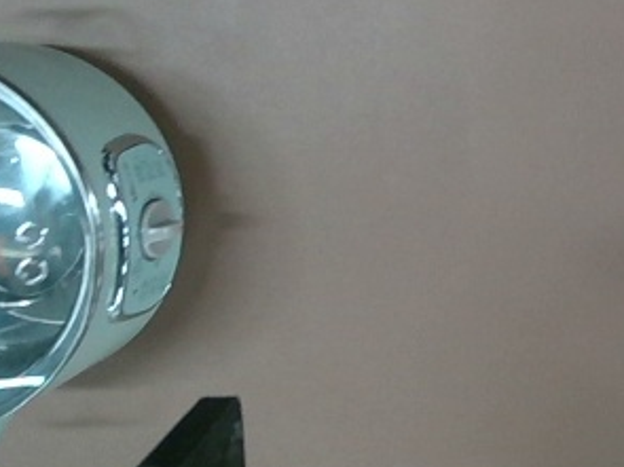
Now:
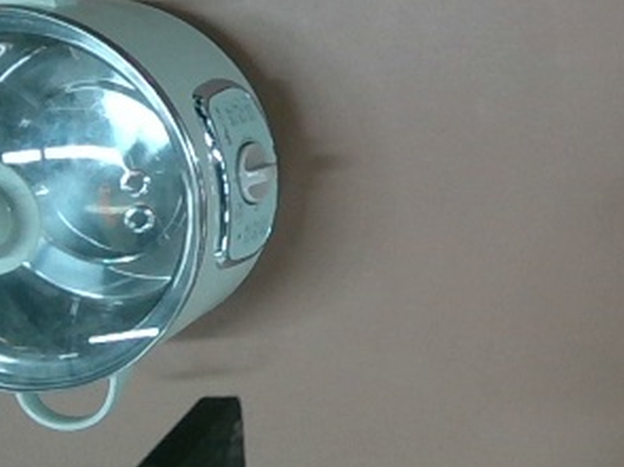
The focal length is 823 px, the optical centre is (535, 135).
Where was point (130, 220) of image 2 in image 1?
[22, 271]
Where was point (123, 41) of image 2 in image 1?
[35, 91]
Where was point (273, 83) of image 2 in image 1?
[189, 139]
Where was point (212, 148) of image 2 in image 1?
[116, 202]
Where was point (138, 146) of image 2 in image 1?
[44, 192]
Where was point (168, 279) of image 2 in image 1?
[62, 326]
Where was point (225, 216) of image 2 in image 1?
[122, 269]
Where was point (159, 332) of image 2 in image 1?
[44, 382]
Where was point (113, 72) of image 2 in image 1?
[22, 120]
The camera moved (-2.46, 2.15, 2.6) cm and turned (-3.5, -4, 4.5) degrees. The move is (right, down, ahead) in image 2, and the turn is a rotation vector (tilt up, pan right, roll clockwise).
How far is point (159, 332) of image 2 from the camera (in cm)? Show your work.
Same point in image 1: (44, 382)
Lens distortion: too large to triangulate
Depth by eye ≈ 52.0 cm
